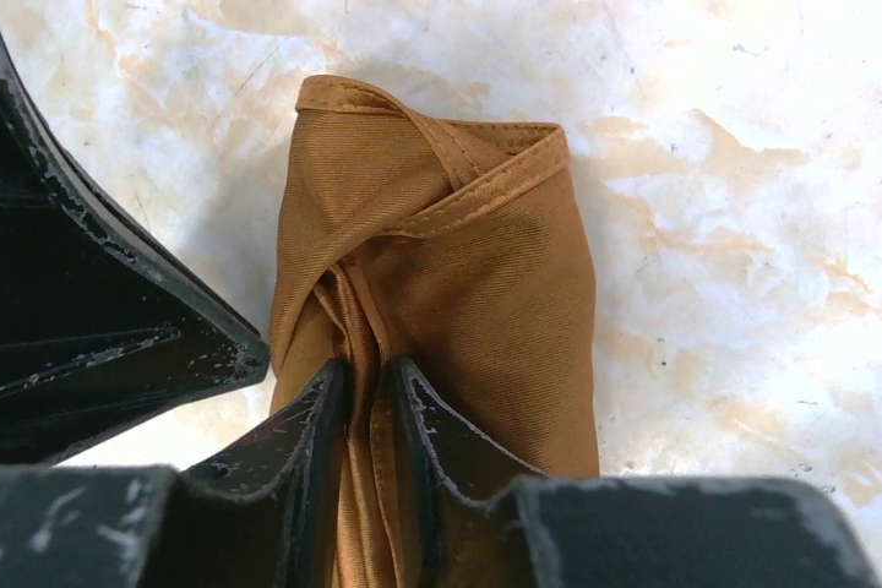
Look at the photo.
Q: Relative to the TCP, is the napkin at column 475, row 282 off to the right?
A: yep
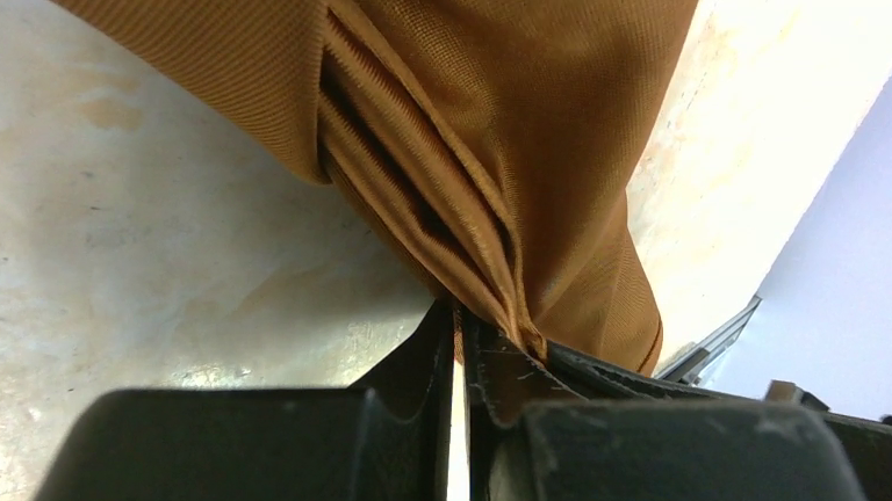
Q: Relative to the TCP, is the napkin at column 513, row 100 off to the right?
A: yep
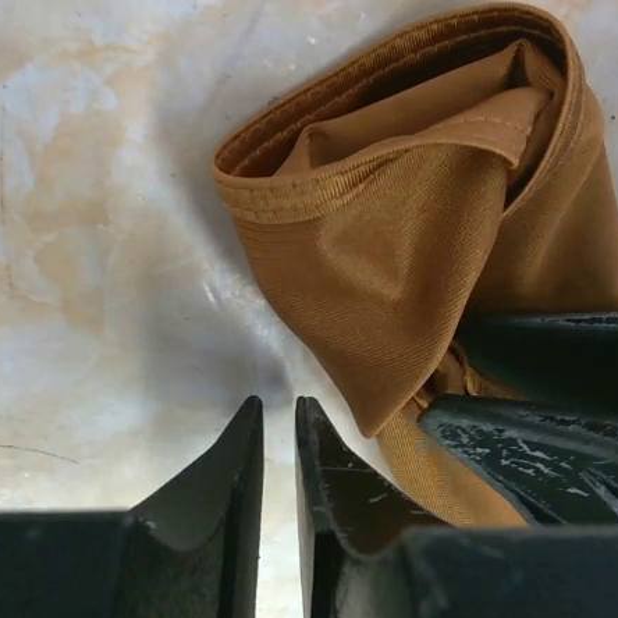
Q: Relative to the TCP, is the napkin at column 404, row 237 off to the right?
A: yep
